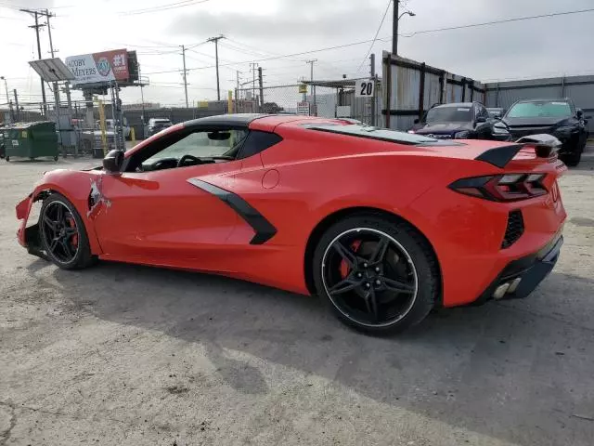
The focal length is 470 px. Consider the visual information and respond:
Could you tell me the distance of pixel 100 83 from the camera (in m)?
28.2

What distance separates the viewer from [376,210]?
107 inches

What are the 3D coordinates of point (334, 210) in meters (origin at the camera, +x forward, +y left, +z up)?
(2.79, -0.22, 0.07)

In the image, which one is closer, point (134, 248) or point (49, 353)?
point (49, 353)

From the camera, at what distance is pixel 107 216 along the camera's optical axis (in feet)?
12.6

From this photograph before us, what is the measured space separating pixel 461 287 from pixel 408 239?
1.24 feet

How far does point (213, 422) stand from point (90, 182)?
103 inches

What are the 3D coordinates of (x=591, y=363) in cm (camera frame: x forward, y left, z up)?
(251, -157, -75)

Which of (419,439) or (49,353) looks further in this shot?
(49,353)

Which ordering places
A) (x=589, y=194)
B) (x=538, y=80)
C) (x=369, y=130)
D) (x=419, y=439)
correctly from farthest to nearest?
1. (x=538, y=80)
2. (x=589, y=194)
3. (x=369, y=130)
4. (x=419, y=439)

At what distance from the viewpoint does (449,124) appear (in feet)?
37.2

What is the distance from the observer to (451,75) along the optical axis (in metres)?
19.5

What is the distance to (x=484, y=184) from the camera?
2457 millimetres

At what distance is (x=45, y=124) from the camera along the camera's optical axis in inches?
698

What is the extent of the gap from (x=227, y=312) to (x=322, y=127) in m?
1.42

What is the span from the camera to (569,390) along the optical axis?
7.46 ft

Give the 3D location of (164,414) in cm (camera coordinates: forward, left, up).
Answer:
(215, 60, -88)

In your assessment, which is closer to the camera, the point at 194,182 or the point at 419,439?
the point at 419,439

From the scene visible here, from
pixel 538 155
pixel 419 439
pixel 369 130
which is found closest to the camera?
pixel 419 439

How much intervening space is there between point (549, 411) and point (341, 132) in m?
1.90

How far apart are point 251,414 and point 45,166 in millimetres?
15890

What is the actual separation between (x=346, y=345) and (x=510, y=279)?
38.5 inches

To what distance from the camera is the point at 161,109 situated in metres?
47.4
